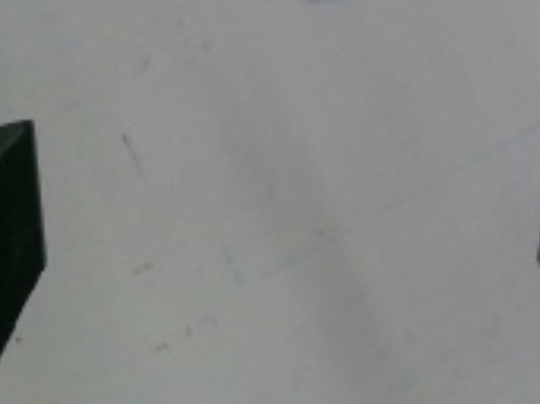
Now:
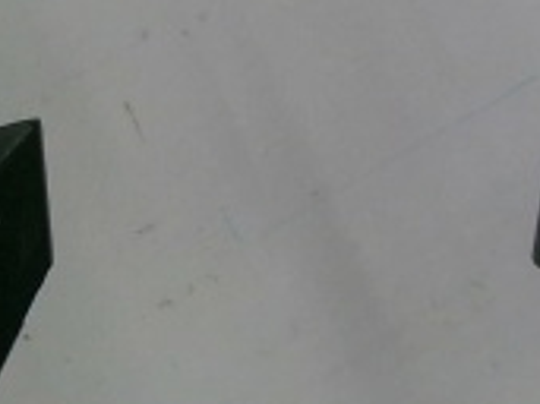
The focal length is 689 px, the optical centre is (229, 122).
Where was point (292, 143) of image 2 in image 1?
[298, 180]
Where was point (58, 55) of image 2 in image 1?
[54, 83]
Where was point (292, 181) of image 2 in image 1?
[297, 220]
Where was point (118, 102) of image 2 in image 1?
[116, 134]
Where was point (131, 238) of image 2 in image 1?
[127, 277]
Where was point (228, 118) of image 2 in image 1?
[232, 153]
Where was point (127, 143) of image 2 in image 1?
[125, 177]
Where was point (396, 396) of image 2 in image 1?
out of view
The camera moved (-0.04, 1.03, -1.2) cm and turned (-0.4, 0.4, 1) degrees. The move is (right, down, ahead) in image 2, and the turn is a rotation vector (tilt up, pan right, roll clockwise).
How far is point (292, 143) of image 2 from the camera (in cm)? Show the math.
Match in image 1: (298, 180)
Lens distortion: small
Without the rotation = (298, 180) rotated by (0.4, -0.4, -1) degrees = (294, 174)
Shift in y = 174 - 143 = 31 px
Pixels from centre = 174 - 122 = 52 px
Depth = (focal length * move down - pixels from centre * move ahead) / shift = (689 * 1.03 - 52 * (-1.2)) / 31 = (709.67 - (-62.4)) / 31 = 772.07 / 31 = 24.9 cm
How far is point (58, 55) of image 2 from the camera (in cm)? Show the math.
Match in image 1: (54, 83)
Lens distortion: small
Without the rotation = (54, 83) rotated by (0.4, -0.4, -1) degrees = (48, 81)
Shift in y = 81 - 55 = 26 px
Pixels from centre = 81 - 122 = -41 px
Depth = (focal length * move down - pixels from centre * move ahead) / shift = (689 * 1.03 - (-41) * (-1.2)) / 26 = (709.67 - 49.2) / 26 = 660.47 / 26 = 25.4 cm
